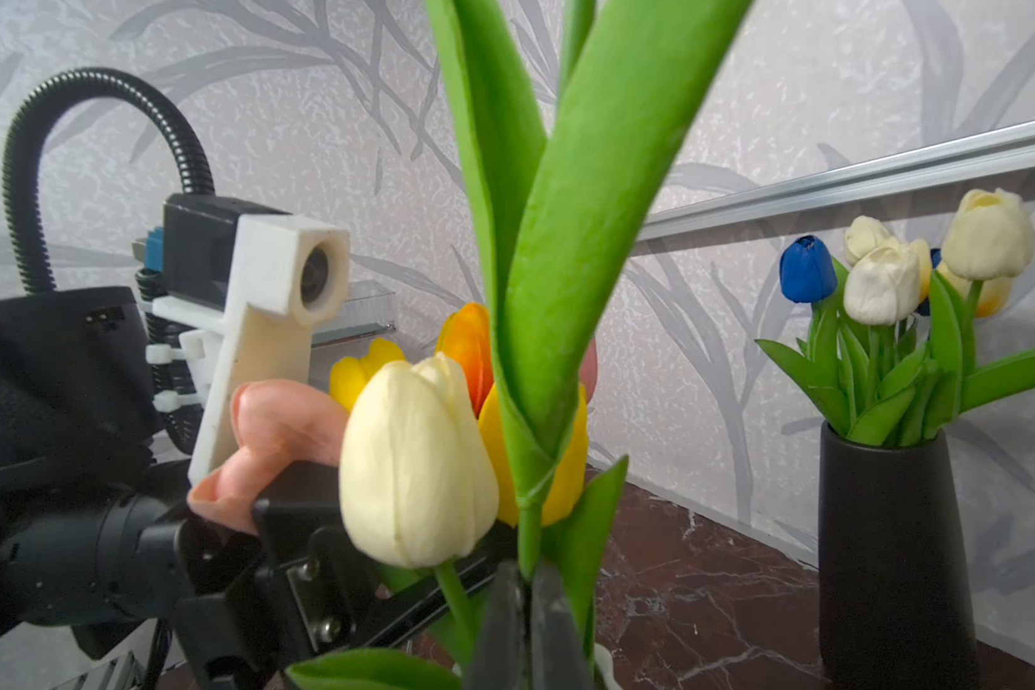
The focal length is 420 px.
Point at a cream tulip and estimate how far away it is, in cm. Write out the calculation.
Pixel: (418, 478)
Opposite edges: (379, 369), (438, 563)
Apparent span = sqrt((438 - 379)^2 + (563 - 369)^2) = 203 px
Real span: about 4.6 cm
Depth = focal length * real span / apparent span = 420 * 4.6 / 203 = 9.5 cm
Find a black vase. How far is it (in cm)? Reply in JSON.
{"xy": [897, 618], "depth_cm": 30.0}
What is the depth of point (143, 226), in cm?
55.7
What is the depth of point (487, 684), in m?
0.06
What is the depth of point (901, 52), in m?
0.36
